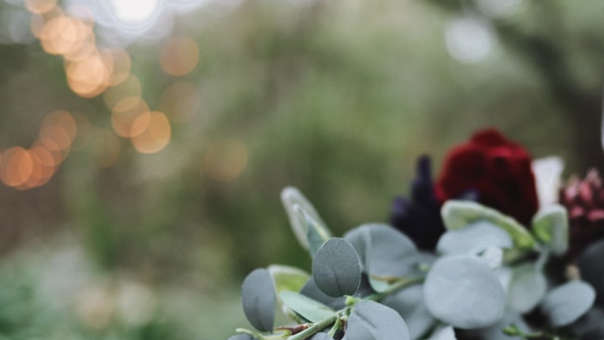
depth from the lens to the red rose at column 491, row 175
36.9 cm

